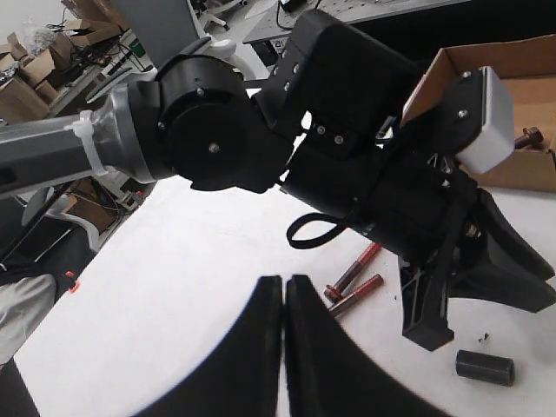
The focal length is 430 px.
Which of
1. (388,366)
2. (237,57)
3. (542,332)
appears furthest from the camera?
(237,57)

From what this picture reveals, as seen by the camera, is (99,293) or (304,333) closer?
(304,333)

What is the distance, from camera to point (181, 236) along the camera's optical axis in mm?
595

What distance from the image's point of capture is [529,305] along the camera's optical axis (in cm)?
25.1

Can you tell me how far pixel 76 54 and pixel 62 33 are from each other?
0.126m

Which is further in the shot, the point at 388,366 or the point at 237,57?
the point at 237,57

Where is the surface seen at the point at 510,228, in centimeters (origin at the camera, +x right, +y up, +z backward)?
(12.5, -2.2, -23.5)

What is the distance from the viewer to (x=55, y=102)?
2006mm

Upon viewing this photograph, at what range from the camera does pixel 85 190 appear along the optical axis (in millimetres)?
2238

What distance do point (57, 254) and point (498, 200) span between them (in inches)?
60.27

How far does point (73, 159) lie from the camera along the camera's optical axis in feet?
0.751

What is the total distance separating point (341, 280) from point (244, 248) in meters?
0.154

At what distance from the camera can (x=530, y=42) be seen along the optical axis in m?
0.401

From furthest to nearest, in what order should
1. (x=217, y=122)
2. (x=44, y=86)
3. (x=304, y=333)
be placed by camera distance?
(x=44, y=86) > (x=217, y=122) > (x=304, y=333)

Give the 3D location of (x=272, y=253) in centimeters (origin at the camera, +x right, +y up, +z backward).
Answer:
(-1.1, -7.2, -47.4)

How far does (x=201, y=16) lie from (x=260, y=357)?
3.777 meters

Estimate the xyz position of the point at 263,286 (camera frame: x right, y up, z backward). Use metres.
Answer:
(-0.005, -0.025, -0.109)

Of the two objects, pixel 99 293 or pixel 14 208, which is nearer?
pixel 99 293

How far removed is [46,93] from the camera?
2.014 metres

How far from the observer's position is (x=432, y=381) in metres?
0.303

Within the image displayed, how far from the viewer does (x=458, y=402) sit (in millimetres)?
286

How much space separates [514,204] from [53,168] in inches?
13.36

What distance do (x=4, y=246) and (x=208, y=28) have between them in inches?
106.64
